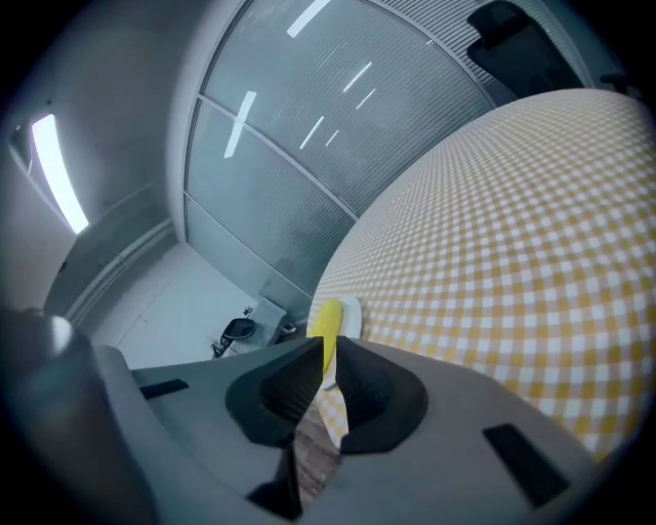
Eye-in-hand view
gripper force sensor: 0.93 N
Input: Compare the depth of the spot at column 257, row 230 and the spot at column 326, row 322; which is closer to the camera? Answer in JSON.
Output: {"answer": "spot at column 326, row 322"}
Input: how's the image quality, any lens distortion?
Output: Strong fisheye distortion with dark corners, and the image looks a bit soft.
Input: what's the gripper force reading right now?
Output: The gripper force sensor reads 0.93 N.
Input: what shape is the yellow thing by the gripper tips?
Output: long and narrow
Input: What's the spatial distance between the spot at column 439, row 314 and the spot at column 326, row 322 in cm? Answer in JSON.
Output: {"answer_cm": 17.8}
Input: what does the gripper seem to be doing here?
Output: grasping or placing a yellow object
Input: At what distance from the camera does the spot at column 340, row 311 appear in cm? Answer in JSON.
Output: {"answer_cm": 28.7}
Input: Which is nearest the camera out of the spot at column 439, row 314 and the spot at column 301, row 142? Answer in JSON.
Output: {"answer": "spot at column 439, row 314"}
